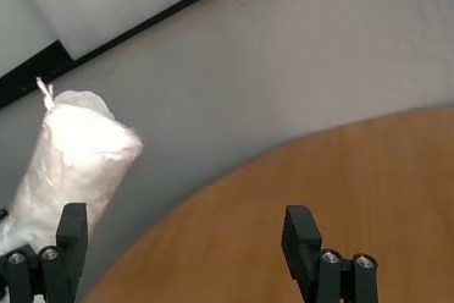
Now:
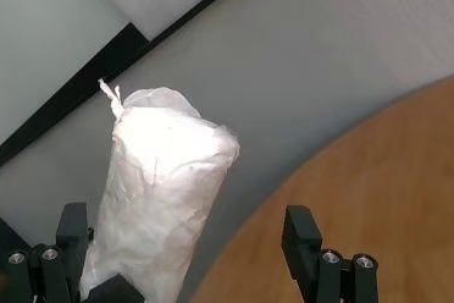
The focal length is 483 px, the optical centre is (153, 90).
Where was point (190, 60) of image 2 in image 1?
[109, 84]
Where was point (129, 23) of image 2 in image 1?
[57, 41]
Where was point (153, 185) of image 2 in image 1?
[70, 166]
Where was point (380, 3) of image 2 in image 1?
[279, 58]
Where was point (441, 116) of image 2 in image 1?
[315, 162]
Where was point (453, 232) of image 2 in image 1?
hidden
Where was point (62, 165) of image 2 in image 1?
out of view
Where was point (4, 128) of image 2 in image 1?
out of view
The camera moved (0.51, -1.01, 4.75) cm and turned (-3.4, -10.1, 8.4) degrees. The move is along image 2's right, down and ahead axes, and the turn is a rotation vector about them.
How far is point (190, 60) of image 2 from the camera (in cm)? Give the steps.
Match in image 1: (109, 84)
Lens distortion: small
With the camera's turn undone = (109, 84) rotated by (3.4, 10.1, -8.4) degrees = (192, 56)
Disparity in y = 56 - 60 = -4 px, too small to triangulate
Estimated depth ≈ 78.4 cm
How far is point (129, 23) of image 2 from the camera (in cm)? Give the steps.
Match in image 1: (57, 41)
Lens distortion: small
With the camera's turn undone = (57, 41) rotated by (3.4, 10.1, -8.4) degrees = (135, 21)
Disparity in x = 135 - 129 = 6 px, too small to triangulate
Estimated depth ≈ 79.6 cm
